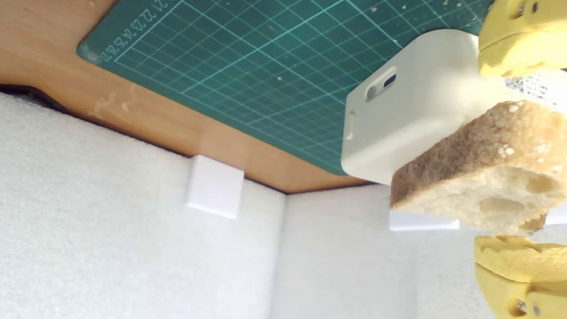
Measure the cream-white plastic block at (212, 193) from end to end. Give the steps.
True span ≈ 6.6 cm
Endpoints: (208, 213), (220, 162)
Apparent span = √((220 - 208)² + (213 - 162)²) = 52 px
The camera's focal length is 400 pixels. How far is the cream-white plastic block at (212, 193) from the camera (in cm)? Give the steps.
Distance from the camera = focal length × true span / apparent span = 400 × 6.6 / 52 = 50.8 cm
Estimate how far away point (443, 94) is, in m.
0.21
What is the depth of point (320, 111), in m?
0.34
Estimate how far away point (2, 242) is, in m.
0.37
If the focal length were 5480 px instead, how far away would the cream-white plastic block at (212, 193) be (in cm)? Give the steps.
Distance from the camera = focal length × true span / apparent span = 5480 × 6.6 / 52 = 695.5 cm
